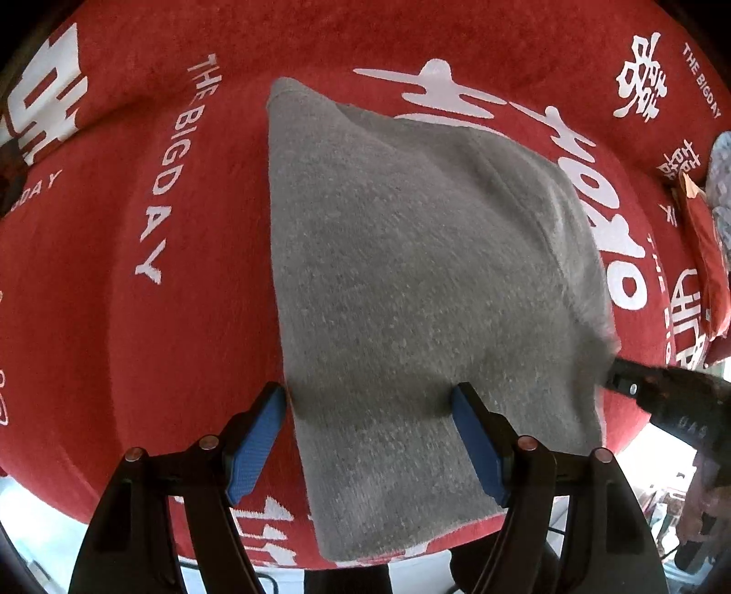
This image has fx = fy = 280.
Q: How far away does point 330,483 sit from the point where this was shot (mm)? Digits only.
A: 114
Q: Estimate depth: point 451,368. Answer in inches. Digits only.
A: 4.7
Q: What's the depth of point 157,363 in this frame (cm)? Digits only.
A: 15.3
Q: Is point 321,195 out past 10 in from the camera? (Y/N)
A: N.
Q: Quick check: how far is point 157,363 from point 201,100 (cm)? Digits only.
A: 27.0
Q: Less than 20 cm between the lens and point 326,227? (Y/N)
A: Y.
